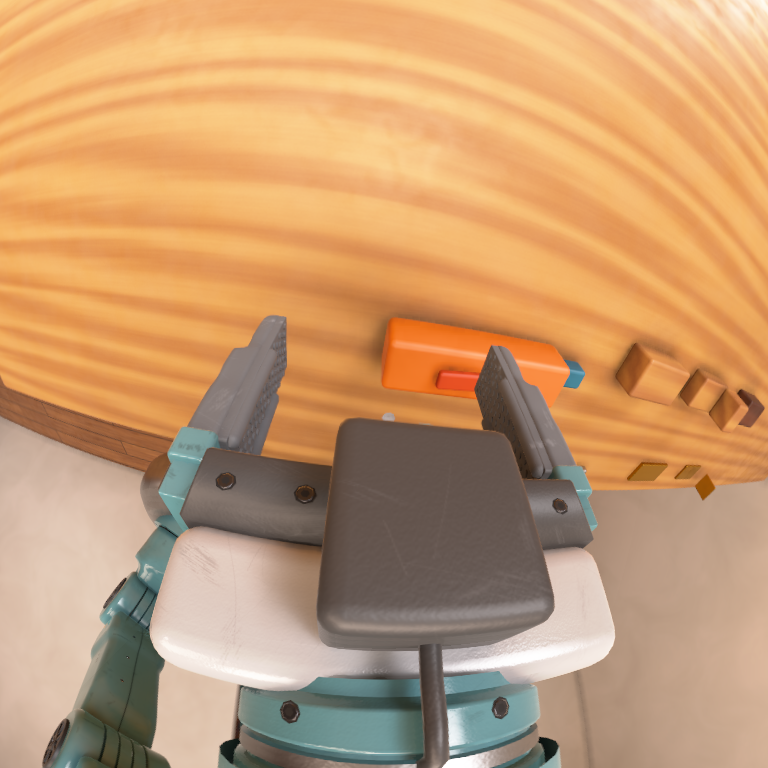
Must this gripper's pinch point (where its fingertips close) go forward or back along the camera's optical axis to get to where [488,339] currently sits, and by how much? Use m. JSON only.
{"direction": "forward", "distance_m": 0.147}

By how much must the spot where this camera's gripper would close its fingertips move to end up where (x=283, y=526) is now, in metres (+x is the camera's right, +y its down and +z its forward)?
(-0.021, 0.042, -0.098)

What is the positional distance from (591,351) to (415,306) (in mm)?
212

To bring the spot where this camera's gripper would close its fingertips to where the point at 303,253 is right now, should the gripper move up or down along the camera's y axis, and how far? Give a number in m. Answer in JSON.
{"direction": "up", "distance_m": 0.100}

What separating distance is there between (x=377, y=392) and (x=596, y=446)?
0.347 metres

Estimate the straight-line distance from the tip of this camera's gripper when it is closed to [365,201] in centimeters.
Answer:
16.1

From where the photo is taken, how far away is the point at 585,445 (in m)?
0.433

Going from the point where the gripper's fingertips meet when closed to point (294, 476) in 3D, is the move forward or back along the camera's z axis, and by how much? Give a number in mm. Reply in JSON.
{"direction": "back", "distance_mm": 88}

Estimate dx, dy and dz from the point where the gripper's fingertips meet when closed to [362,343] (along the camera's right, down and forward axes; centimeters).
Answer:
(-2.3, -2.6, 17.2)

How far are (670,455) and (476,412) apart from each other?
17.89 inches

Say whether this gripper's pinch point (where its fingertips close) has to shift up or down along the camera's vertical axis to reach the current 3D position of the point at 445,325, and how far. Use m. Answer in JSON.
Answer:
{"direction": "up", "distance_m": 0.041}

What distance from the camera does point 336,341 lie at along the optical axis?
0.329m

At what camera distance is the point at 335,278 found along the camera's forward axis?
0.288 m

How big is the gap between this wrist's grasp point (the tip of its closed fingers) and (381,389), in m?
0.210

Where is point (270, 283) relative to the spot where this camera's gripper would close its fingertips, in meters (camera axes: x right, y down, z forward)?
(-0.106, -0.079, 0.131)

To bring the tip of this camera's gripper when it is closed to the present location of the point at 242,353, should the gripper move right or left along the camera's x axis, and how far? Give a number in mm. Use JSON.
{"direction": "left", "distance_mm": 54}

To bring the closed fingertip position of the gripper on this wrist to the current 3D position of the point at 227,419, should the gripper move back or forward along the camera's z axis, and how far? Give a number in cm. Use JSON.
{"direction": "back", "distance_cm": 6.6}

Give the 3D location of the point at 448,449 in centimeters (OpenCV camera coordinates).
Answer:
(1.0, 1.1, 5.3)

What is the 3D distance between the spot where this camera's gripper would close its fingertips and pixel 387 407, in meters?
0.228

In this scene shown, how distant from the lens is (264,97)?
18.5cm
